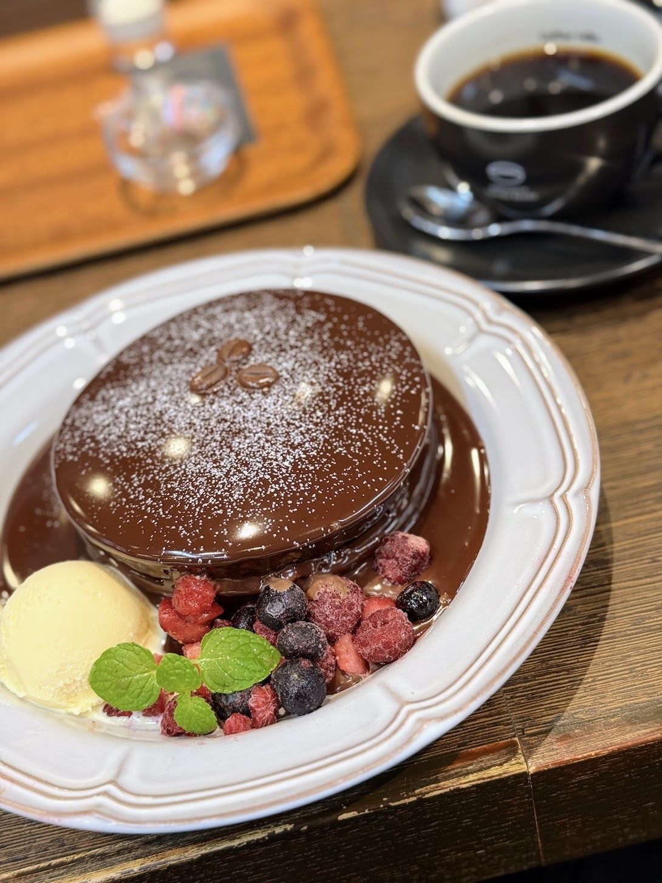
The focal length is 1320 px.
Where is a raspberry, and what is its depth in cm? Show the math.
Location: (336, 606)
Endpoints: (329, 640), (344, 578)
Span in pixels = √((344 - 329)² + (640 - 578)²) = 64 px
Physical span ≈ 1.8 cm
Distance = focal length × physical span / span in pixels = 1320 × 1.8 / 64 = 37.1 cm
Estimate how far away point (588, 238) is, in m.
0.476
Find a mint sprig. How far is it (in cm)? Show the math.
Location: (184, 676)
Endpoints: (92, 688), (279, 662)
Span in pixels = √((279 - 92)² + (688 - 662)²) = 189 px
Physical span ≈ 5.3 cm
Distance = focal length × physical span / span in pixels = 1320 × 5.3 / 189 = 37.0 cm
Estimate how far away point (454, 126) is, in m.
0.463
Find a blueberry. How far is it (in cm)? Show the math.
Location: (280, 604)
Endpoints: (257, 614), (305, 594)
Span in pixels = √((305 - 257)² + (614 - 594)²) = 52 px
Physical span ≈ 1.5 cm
Distance = focal length × physical span / span in pixels = 1320 × 1.5 / 52 = 38.1 cm
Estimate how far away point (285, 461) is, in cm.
39.9
